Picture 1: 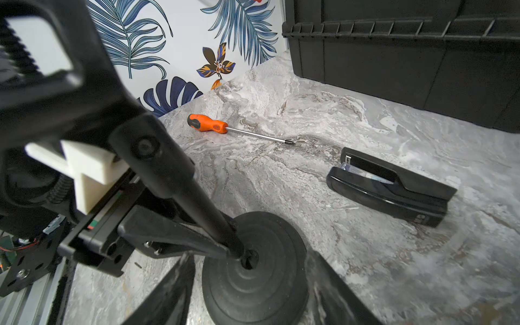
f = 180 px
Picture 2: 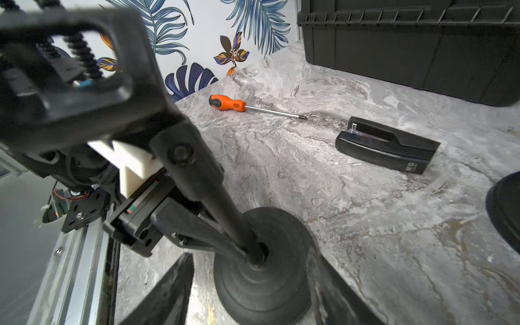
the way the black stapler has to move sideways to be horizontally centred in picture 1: left.
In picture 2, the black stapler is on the right.
